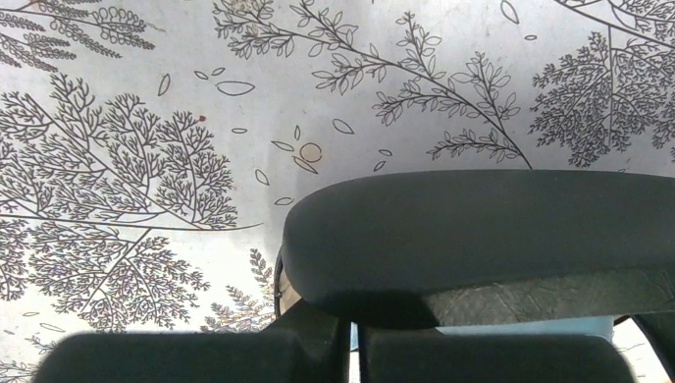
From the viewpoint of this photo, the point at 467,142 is 0.148 m away.
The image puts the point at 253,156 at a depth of 0.144 m.
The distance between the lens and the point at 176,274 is 0.167 m.
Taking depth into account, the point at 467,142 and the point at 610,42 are 0.056 m apart.
